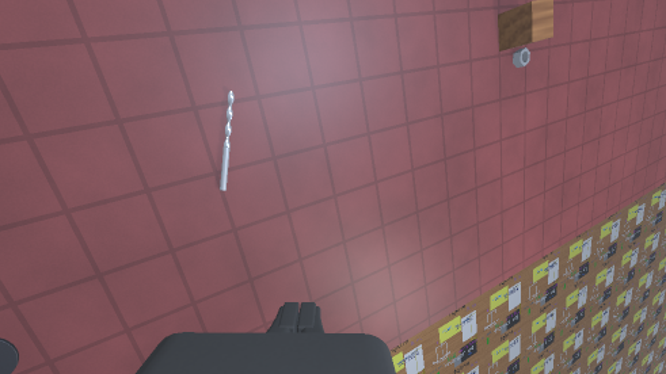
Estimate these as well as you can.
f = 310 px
The Euclidean distance from the gripper fingertips to the nut @ column 521, row 57 is 28.5 cm.
The Euclidean distance from the gripper fingertips to the cube @ column 525, row 23 is 26.9 cm.
The Euclidean distance from the gripper fingertips to the drill bit @ column 227, row 144 is 10.7 cm.
